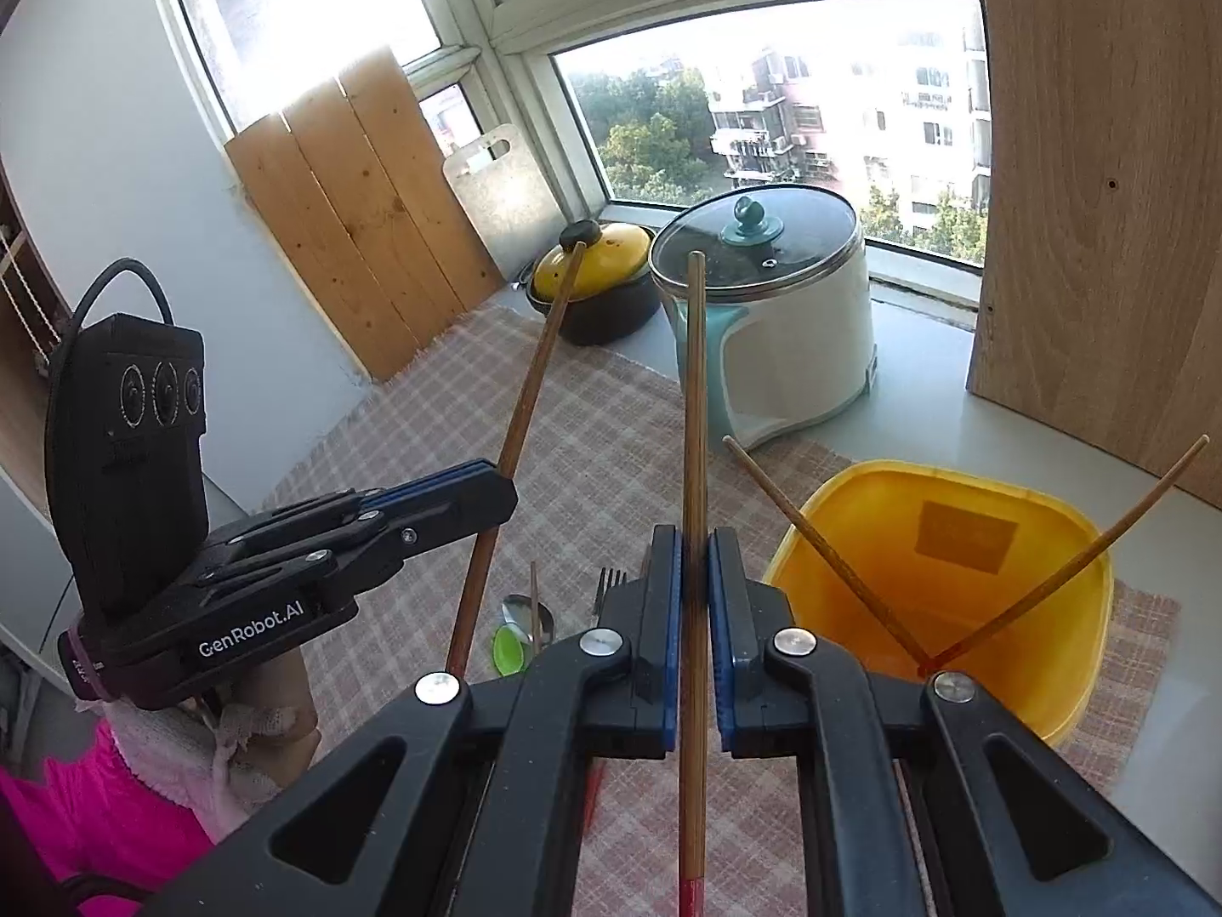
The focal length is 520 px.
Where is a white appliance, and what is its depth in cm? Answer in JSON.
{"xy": [787, 273], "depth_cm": 33.3}
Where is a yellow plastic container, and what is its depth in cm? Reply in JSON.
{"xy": [946, 546], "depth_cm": 24.1}
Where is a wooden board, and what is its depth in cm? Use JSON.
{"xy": [286, 193], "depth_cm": 50.3}
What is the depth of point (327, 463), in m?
0.607
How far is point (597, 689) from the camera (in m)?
0.072
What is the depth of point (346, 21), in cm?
50.2
